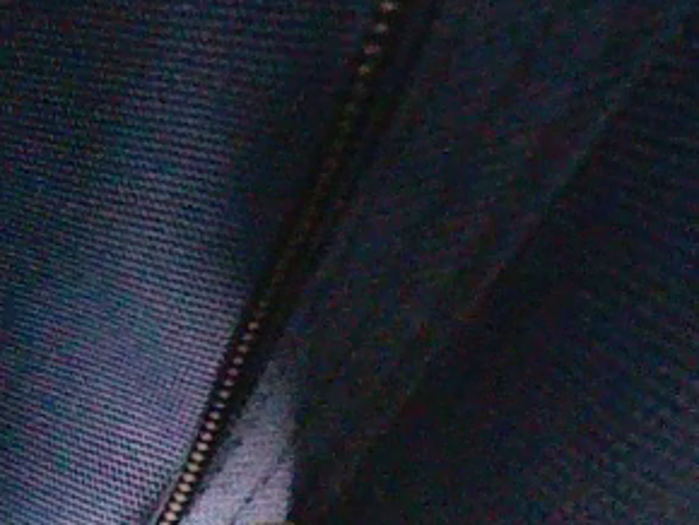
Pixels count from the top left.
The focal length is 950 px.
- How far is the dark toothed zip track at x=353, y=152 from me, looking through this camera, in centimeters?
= 7.9
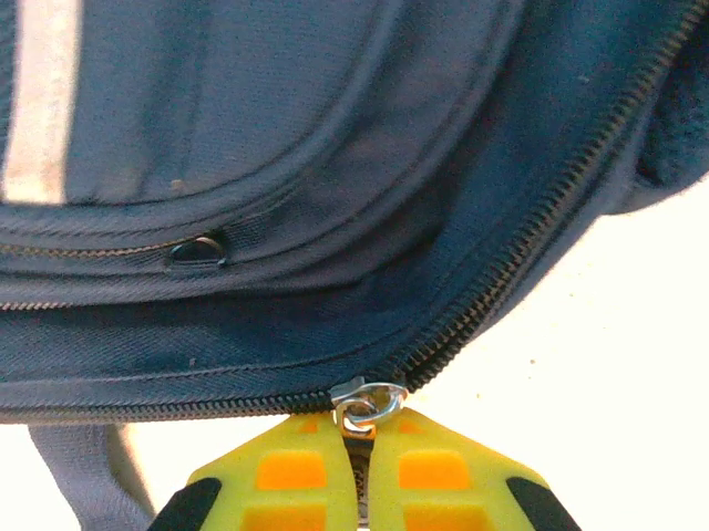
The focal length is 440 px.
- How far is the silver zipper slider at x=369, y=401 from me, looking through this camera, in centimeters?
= 8.4
